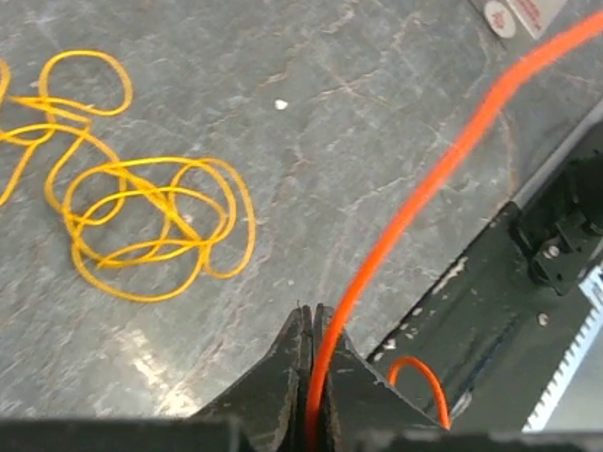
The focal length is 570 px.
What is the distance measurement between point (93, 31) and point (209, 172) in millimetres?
93

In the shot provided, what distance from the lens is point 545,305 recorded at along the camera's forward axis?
418mm

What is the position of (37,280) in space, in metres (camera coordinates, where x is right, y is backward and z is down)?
(-0.117, -0.254, 0.024)

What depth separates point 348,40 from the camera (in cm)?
39.6

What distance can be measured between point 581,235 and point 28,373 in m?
0.403

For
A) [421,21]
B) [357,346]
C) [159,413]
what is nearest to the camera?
[159,413]

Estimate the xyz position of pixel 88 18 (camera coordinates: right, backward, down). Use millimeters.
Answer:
(-110, -303, -107)

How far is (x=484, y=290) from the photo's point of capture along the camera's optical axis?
392mm

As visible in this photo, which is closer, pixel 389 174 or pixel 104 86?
pixel 104 86

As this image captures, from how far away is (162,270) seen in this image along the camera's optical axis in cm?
28.4

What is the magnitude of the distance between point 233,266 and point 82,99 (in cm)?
11.2

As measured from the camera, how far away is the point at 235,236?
1.016 feet

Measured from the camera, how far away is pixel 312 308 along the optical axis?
0.320m

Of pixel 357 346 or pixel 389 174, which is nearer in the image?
pixel 357 346

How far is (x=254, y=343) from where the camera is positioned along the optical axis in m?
0.298

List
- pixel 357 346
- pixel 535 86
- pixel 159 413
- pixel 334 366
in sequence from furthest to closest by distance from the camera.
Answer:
pixel 535 86 > pixel 357 346 > pixel 159 413 > pixel 334 366

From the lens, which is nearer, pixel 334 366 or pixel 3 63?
pixel 334 366

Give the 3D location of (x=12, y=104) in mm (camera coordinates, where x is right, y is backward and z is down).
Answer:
(-134, -271, -56)

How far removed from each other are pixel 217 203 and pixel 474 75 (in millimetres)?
259

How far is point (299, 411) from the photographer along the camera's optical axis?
0.084m

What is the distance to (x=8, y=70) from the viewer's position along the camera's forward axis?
9.94 inches

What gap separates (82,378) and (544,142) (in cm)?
40.4

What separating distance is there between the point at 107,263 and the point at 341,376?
7.87 inches
